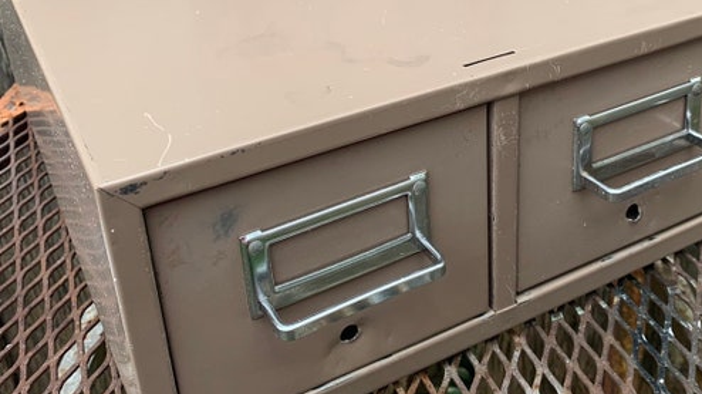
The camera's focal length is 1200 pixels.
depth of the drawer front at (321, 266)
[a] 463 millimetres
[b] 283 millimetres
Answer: [a] 463 millimetres
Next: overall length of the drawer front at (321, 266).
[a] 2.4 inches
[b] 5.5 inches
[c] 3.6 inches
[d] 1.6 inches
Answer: [b] 5.5 inches
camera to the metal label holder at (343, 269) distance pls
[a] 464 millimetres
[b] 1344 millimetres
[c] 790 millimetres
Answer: [a] 464 millimetres
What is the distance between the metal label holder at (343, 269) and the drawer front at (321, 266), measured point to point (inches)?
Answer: 0.3 inches
